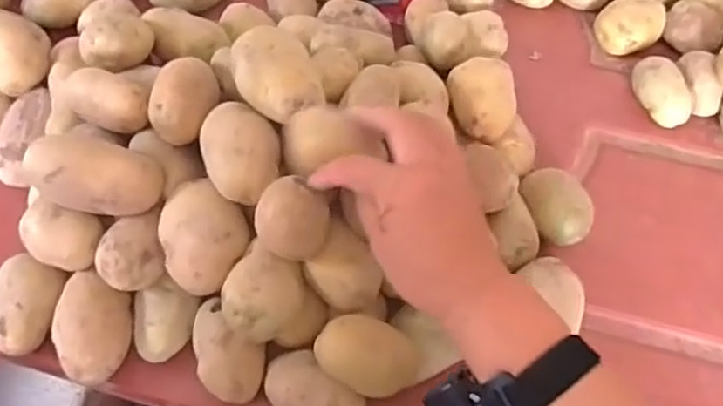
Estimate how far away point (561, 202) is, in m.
0.577
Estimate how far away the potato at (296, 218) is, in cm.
49.6
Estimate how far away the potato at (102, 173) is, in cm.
51.8
